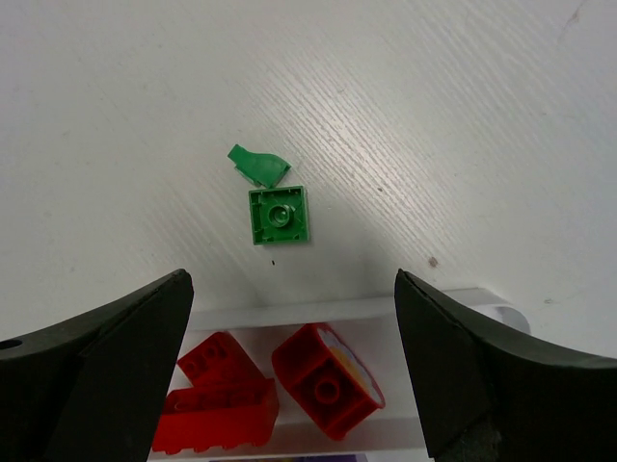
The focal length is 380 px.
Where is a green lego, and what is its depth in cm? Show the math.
Position in the image: (280, 218)
Endpoints: (250, 218), (306, 213)
Apparent size = sqrt((306 - 250)**2 + (218 - 213)**2) = 56 px
True size ~ 3.2 cm
Depth = focal length * true size / apparent size = 380 * 3.2 / 56 = 21.7 cm
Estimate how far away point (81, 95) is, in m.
0.244
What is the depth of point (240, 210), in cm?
24.1
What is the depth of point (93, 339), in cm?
8.2
